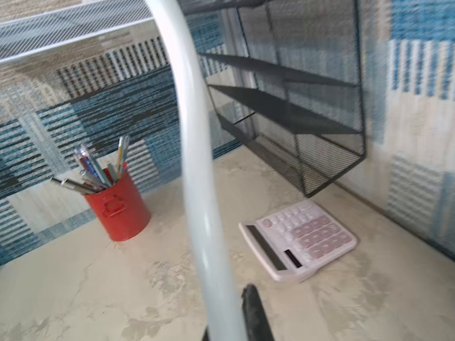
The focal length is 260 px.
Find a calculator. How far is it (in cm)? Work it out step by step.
Position in the image: (299, 238)
Edge pixels: (281, 210), (319, 268)
Size in the image = sqrt((319 - 281)^2 + (268 - 210)^2) = 69 px
Real size ≈ 11.2 cm
Distance = focal length * real size / size in the image = 260 * 11.2 / 69 = 42.2 cm
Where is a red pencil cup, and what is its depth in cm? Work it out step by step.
Position in the image: (119, 206)
Edge pixels: (109, 188), (138, 233)
Size in the image = sqrt((138 - 109)^2 + (233 - 188)^2) = 54 px
Real size ≈ 10.9 cm
Distance = focal length * real size / size in the image = 260 * 10.9 / 54 = 52.5 cm
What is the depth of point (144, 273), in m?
0.449
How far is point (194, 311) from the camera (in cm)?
37.2
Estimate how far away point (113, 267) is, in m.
0.481
